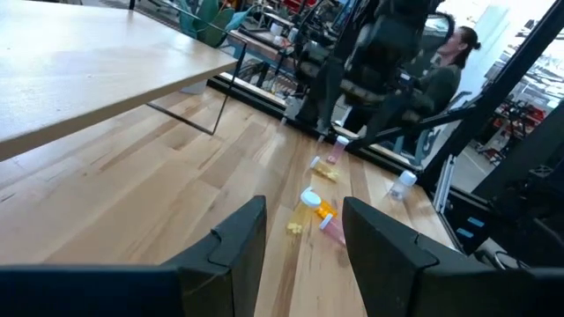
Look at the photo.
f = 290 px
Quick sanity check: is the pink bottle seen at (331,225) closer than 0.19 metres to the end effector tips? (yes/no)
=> no
